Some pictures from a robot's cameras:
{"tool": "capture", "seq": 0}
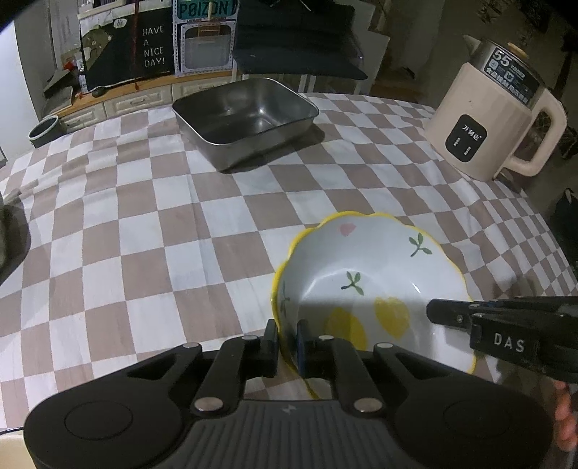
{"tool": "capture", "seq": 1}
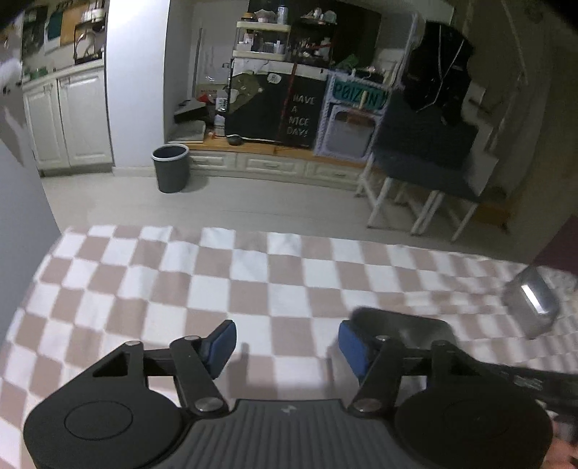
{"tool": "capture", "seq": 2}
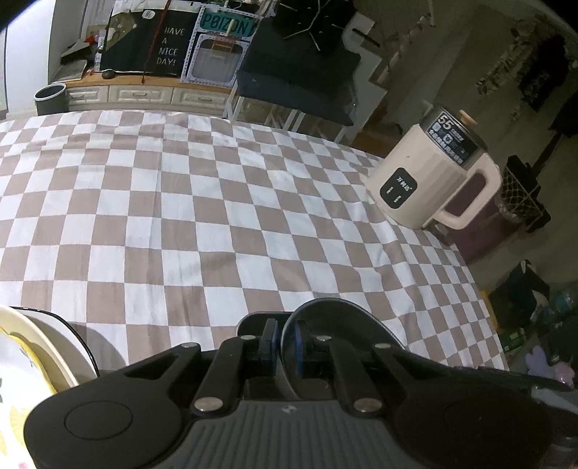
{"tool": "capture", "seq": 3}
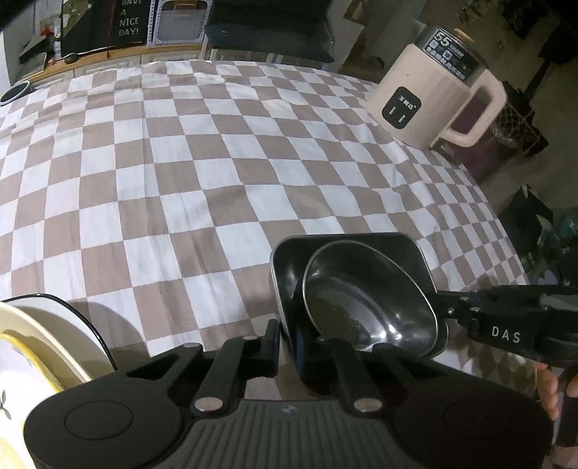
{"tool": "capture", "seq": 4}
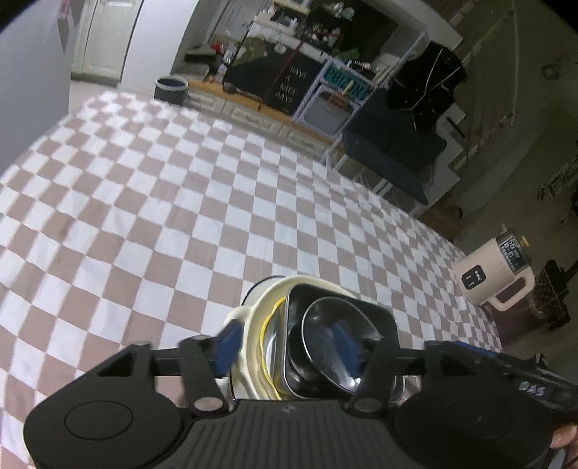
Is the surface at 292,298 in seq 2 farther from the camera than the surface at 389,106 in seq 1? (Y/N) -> N.
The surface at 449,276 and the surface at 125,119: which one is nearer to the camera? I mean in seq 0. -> The surface at 449,276.
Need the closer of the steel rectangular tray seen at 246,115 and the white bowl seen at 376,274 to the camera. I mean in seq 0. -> The white bowl.
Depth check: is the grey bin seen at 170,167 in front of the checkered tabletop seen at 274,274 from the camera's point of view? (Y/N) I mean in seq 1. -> N.
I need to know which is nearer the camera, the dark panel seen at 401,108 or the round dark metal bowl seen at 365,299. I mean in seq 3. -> The round dark metal bowl.
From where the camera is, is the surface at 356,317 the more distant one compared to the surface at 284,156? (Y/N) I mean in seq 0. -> N.
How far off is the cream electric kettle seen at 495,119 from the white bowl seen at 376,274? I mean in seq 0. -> About 30.1 centimeters.
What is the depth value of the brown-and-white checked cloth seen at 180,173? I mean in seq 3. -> About 22.7 centimeters.
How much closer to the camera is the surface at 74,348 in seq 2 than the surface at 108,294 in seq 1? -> 8.5 centimeters.
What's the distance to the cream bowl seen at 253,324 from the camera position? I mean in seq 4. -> About 24.2 centimeters.
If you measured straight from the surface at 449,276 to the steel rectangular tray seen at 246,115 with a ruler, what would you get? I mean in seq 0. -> About 28.8 centimeters.
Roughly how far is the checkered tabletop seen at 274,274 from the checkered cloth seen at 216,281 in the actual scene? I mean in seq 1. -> About 6.1 centimeters.
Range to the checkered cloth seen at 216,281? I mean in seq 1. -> About 26.1 centimeters.
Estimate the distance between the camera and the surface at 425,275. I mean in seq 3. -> About 19.9 centimeters.
